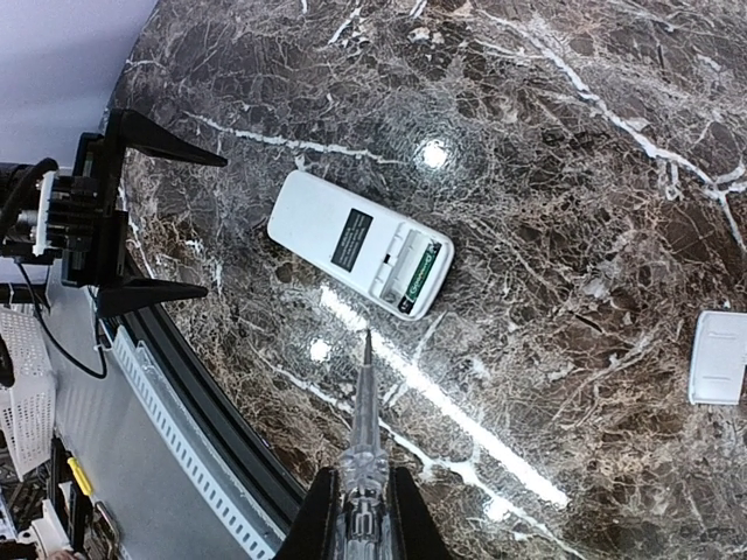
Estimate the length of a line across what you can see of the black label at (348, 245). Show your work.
Actual size: about 3.6 cm
Endpoints: (340, 266), (362, 212)
Apparent size = sqrt((362 - 340)^2 + (266 - 212)^2) = 58 px
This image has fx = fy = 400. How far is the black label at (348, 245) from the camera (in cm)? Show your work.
Distance = focal length * actual size / apparent size = 400 * 3.6 / 58 = 24.8 cm
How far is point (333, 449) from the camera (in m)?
0.272
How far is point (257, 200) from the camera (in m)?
0.314
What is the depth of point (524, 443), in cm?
20.5
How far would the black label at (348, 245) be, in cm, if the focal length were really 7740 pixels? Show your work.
Distance = focal length * actual size / apparent size = 7740 * 3.6 / 58 = 480.4 cm
